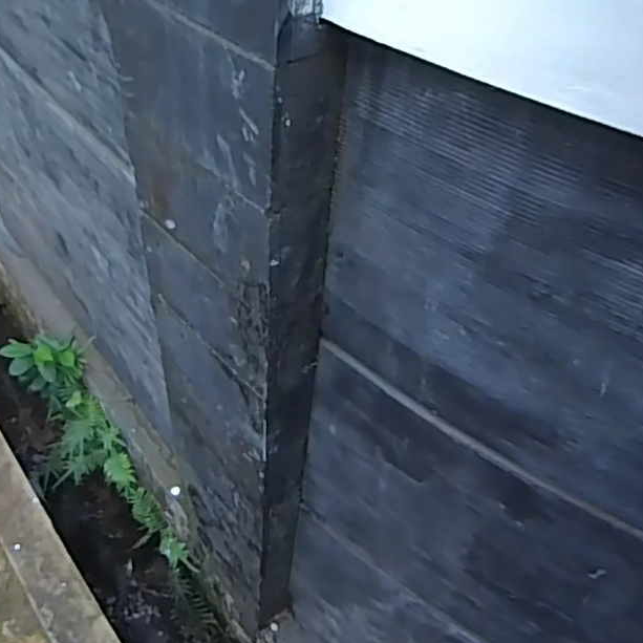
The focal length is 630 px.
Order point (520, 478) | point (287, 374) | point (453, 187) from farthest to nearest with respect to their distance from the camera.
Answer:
1. point (287, 374)
2. point (520, 478)
3. point (453, 187)

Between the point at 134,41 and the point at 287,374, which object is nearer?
the point at 134,41

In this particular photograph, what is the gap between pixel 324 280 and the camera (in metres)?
0.783

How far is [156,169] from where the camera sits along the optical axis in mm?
808

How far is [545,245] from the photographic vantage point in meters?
0.557

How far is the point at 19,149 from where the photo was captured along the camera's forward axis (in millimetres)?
1651

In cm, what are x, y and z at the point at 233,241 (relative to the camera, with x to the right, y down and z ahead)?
(-10.4, -9.1, 73.5)

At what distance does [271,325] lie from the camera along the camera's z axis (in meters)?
0.771

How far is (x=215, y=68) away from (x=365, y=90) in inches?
5.71

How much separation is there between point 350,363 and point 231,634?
132.0 centimetres

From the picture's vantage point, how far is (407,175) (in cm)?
61.6

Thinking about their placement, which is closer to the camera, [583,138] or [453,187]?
[583,138]

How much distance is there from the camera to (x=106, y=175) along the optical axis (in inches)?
48.72

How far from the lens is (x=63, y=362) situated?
190.8cm

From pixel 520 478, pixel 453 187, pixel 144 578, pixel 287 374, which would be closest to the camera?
pixel 453 187

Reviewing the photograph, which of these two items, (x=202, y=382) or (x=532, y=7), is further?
(x=202, y=382)

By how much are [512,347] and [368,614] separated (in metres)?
0.789

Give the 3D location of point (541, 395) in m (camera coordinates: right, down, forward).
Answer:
(0.224, 0.078, 0.655)

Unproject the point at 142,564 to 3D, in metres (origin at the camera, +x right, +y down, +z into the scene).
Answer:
(-0.581, 0.789, 1.965)

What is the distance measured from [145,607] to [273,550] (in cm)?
95.6

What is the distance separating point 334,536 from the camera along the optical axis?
1.139m

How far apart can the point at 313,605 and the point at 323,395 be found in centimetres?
70.4

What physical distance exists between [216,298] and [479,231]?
0.379 m
